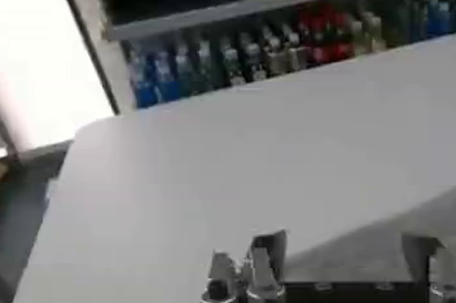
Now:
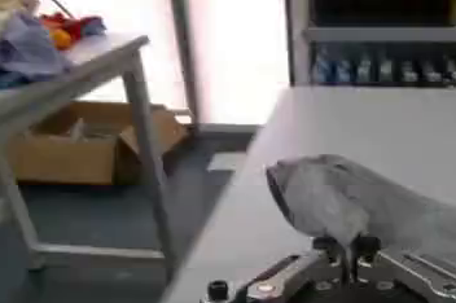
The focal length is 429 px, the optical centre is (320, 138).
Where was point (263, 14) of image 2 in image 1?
[55, 16]
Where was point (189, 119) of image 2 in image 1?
[4, 151]
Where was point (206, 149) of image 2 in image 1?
[37, 179]
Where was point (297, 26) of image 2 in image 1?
[93, 26]
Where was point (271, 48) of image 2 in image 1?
[77, 51]
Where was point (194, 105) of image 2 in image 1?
[5, 134]
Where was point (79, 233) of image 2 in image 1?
out of view
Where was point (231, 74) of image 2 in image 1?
[38, 90]
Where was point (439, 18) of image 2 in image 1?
out of view
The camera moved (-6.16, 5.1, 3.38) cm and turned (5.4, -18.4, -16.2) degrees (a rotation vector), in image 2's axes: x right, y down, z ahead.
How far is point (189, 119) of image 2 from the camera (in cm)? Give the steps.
In image 1: (4, 151)
Lens distortion: small
Corrected for the turn = (4, 151) rotated by (-5.4, 18.4, 16.2) degrees = (182, 129)
Parallax in y = 129 - 119 = 10 px
Pixels from centre = 129 - 138 = -9 px
Depth = (focal length · move down - pixels from centre · move ahead) / parallax = (429 · 5.1 - (-9) · 3.38) / 10 = (2187.9 - (-30.42)) / 10 = 2218.32 / 10 = 221.8 cm
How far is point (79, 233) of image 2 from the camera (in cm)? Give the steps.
In image 1: out of view, so can't triangulate
Depth ≈ 152.7 cm
